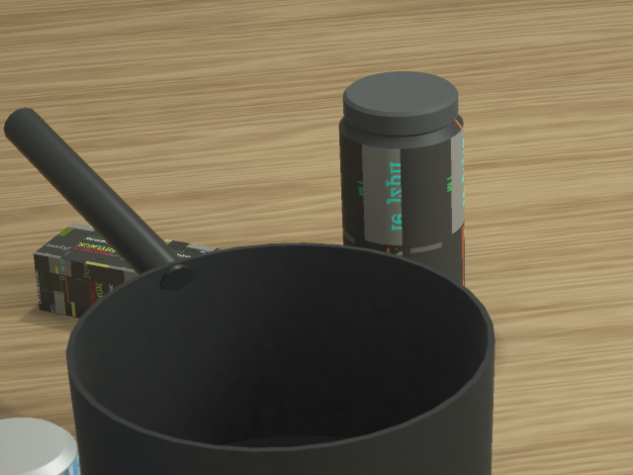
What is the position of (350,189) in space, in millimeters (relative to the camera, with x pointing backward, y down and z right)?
(-1175, -27, 19)

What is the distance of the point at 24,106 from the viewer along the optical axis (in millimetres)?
1541

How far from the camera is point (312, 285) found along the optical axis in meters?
1.06

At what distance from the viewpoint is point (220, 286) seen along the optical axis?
1.06m

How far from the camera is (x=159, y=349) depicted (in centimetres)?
105.0

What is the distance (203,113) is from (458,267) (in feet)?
1.23

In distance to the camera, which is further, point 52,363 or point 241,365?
point 52,363

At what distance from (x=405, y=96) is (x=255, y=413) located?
0.665 ft

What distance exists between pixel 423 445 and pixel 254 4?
0.87 m

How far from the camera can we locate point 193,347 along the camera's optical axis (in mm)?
1063

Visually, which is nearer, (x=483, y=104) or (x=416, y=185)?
(x=416, y=185)

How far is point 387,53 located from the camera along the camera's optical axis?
5.280 feet

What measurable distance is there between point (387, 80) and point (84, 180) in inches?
7.65

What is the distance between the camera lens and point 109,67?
160.5 centimetres

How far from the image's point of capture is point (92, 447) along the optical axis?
0.93 meters

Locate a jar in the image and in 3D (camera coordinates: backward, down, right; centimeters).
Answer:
[405,168], at (-115.1, -3.8, 4.9)

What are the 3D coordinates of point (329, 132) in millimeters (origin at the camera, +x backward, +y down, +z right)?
(-1475, -75, 10)

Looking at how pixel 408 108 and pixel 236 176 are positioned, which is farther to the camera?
pixel 236 176
